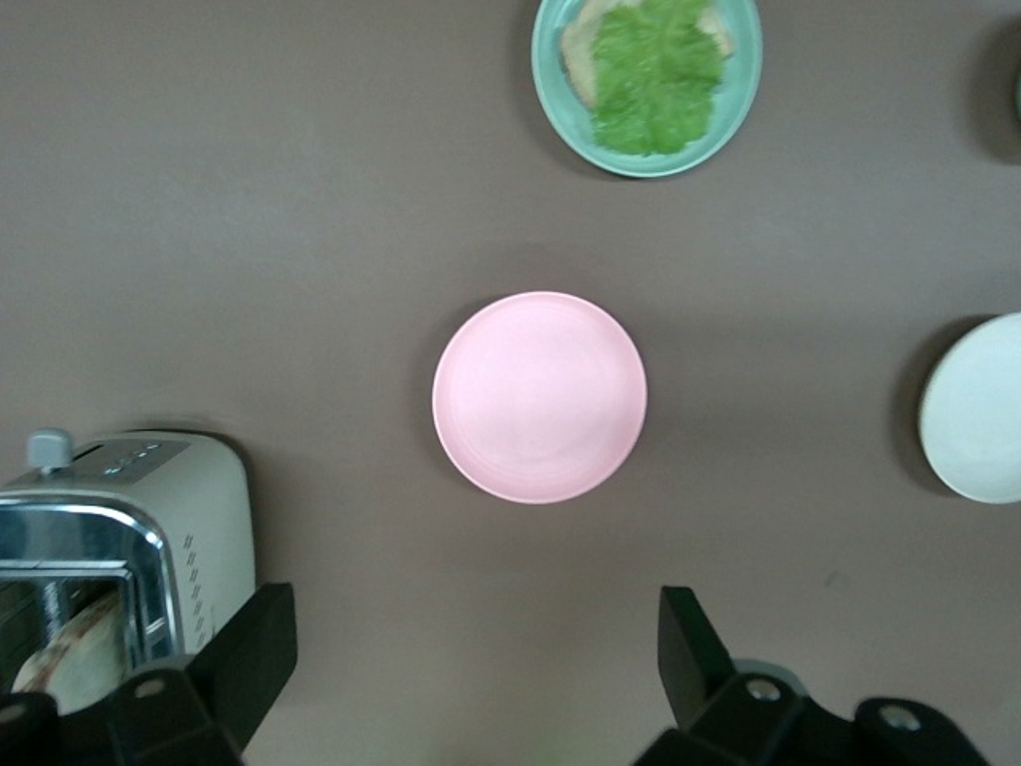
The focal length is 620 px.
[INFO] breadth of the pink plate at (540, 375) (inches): 8
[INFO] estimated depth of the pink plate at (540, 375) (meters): 0.59
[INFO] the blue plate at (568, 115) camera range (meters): 0.53
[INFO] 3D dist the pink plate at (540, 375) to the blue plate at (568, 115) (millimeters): 230
